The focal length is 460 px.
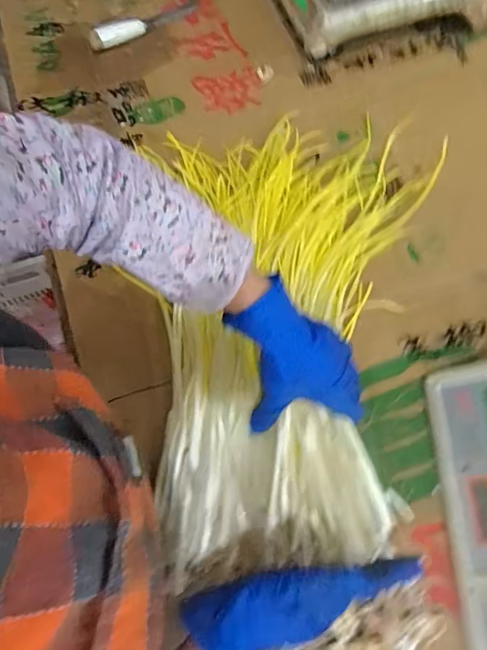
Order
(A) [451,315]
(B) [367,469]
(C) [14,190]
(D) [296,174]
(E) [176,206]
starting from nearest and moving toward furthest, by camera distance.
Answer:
(C) [14,190] → (E) [176,206] → (B) [367,469] → (A) [451,315] → (D) [296,174]

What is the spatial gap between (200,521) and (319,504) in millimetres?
117

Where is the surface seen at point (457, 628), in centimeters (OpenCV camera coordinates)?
(20.0, 28.4, 43.4)

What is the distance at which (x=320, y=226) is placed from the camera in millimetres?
564

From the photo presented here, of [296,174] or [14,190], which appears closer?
[14,190]

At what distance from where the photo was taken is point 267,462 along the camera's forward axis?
1.462ft

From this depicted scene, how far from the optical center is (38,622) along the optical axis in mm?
205

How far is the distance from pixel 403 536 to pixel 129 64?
74.0cm

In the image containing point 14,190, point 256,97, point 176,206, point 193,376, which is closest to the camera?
point 14,190

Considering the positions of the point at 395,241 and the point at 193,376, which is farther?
the point at 395,241

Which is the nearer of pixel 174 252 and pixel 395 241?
pixel 174 252

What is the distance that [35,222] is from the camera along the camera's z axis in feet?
0.986

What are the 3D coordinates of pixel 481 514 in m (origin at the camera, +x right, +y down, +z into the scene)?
(0.225, 0.179, 0.439)

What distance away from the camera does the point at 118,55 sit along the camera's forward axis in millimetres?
713

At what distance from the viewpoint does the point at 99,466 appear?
267mm

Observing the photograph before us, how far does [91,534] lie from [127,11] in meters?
0.797

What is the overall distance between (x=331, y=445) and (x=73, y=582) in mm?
261

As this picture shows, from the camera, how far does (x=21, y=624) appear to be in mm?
197

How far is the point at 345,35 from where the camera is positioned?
0.667m

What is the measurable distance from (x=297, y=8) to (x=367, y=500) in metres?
0.714

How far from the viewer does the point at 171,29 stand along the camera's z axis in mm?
726

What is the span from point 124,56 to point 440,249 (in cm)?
55.3

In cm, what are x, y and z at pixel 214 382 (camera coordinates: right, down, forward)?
(-3.1, 6.2, 49.4)
